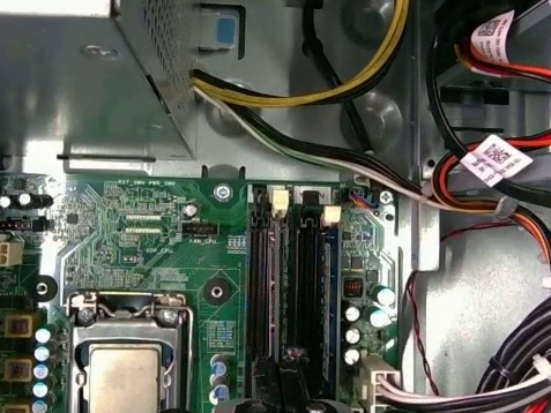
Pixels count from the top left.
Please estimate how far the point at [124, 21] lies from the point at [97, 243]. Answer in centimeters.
About 14.8 cm

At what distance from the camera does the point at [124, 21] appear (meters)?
About 0.064 m

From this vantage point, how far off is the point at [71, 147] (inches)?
About 6.9 in

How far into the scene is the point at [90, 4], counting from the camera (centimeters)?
About 5.9 cm

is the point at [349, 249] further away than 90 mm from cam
Yes

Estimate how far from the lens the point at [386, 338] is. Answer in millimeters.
About 201 mm

